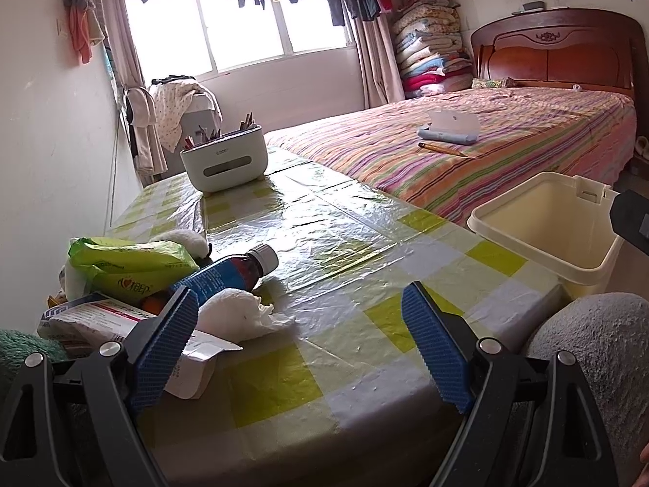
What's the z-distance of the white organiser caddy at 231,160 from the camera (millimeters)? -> About 654 millimeters from the camera.
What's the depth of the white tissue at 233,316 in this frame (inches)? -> Approximately 8 inches.
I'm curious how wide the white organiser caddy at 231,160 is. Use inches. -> The white organiser caddy at 231,160: about 5 inches.
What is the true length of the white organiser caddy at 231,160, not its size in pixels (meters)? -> Approximately 0.19 meters.
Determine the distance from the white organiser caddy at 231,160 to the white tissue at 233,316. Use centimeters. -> Around 50 centimeters, point to point.
